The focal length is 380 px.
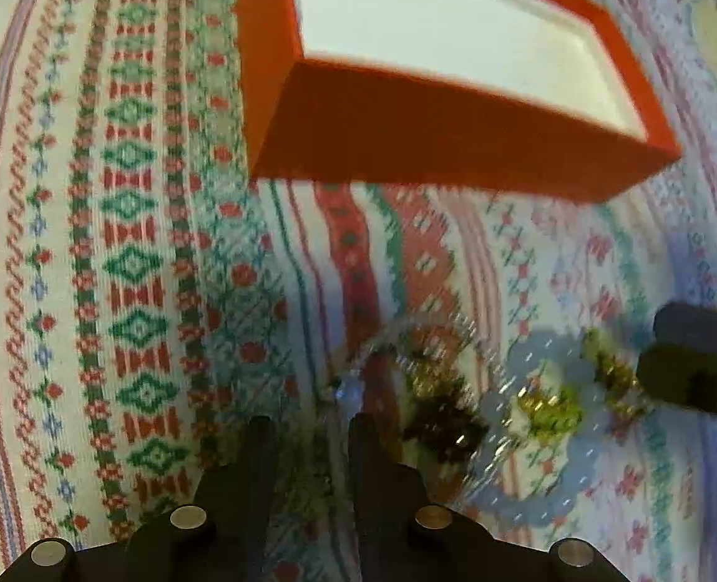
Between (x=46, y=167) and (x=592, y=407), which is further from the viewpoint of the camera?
(x=592, y=407)

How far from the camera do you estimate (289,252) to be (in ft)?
0.429

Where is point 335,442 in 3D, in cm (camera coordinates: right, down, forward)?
(-0.6, 4.5, 12.4)

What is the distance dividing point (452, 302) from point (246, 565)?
0.371 ft

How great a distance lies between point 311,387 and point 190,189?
0.068 metres

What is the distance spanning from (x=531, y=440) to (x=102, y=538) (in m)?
0.151

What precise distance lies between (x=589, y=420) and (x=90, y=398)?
18.8 centimetres

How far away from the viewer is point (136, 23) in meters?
0.123

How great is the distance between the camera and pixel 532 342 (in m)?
0.167

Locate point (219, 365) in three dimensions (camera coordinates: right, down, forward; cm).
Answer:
(-3.8, 2.0, 11.4)

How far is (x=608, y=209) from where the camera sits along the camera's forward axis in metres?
0.206

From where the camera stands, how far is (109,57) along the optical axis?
11.7cm

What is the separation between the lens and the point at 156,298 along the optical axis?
0.362 ft

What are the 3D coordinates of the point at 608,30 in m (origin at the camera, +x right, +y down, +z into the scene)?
(0.130, -0.130, 0.167)

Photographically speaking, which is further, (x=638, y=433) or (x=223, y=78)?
(x=638, y=433)

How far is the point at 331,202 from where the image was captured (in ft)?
0.463

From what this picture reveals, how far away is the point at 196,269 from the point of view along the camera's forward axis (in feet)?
0.383

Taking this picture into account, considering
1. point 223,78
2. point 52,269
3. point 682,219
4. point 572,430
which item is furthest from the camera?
point 682,219

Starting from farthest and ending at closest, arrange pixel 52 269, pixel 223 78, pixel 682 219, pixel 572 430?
pixel 682 219 → pixel 572 430 → pixel 223 78 → pixel 52 269

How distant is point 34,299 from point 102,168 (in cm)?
4.3

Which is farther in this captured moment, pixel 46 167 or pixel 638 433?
pixel 638 433

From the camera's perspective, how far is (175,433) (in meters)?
0.105

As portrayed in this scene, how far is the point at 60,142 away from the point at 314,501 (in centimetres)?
13.3
